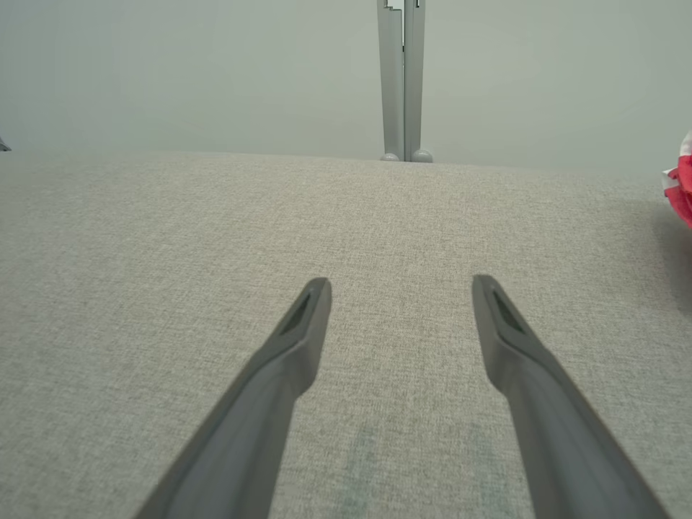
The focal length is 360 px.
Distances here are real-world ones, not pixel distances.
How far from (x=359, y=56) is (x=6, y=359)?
56.0cm

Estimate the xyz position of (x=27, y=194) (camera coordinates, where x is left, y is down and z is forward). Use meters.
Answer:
(0.293, -0.060, 0.350)

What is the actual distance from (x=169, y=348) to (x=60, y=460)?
0.195ft

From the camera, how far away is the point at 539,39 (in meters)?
0.483

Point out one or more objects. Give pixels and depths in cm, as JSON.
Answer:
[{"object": "metal post", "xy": [396, 79], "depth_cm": 57.3}]

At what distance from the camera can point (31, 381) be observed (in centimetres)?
18.4

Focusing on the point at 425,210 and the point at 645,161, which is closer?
the point at 425,210

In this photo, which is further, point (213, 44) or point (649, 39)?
point (213, 44)

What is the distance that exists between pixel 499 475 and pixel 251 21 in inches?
26.46

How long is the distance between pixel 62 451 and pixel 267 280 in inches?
4.62

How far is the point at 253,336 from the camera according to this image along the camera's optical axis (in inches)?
7.42

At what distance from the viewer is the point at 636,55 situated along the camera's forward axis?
457mm

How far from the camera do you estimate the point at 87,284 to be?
0.768ft

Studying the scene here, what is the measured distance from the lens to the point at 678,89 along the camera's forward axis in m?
0.465

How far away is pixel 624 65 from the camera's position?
0.470m

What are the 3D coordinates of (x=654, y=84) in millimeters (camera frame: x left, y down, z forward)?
(-463, -266, 471)

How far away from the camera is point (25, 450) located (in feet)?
0.523

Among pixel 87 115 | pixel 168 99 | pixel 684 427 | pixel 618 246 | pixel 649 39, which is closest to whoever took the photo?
pixel 684 427
